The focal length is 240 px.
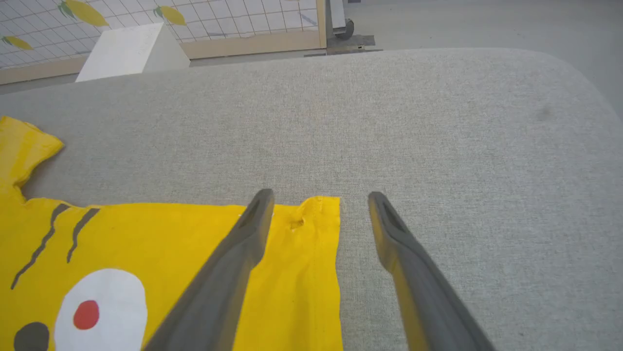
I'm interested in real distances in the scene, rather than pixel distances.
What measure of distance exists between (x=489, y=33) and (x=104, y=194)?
42.87 inches

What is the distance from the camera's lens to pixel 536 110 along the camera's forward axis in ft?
0.749

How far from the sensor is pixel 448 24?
2.678 feet

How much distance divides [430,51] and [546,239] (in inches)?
9.05

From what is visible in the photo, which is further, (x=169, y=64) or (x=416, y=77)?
(x=169, y=64)

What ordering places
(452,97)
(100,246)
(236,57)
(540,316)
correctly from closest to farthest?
(540,316), (100,246), (452,97), (236,57)

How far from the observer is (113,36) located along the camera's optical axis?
725 mm

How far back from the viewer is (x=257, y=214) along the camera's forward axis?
0.094 metres

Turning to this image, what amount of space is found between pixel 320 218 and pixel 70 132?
0.305 m

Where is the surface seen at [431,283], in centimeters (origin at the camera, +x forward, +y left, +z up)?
(6.3, -3.2, -2.9)

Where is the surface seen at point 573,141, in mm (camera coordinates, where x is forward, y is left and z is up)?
(210, -242, 30)

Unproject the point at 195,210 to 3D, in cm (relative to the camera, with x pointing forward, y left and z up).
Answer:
(19.8, 9.5, -3.0)

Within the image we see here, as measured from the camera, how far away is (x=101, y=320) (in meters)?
0.170

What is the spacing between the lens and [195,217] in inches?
7.68

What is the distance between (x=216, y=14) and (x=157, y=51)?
0.670 ft

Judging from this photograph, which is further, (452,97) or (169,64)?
(169,64)

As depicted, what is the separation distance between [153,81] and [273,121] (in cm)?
18.2

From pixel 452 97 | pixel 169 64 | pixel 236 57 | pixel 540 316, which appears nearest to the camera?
pixel 540 316

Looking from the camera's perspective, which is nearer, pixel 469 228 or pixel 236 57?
pixel 469 228

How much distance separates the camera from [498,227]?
0.177 m

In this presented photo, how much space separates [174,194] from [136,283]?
74 mm

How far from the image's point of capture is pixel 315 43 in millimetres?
791

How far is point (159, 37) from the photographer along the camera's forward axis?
0.700 meters
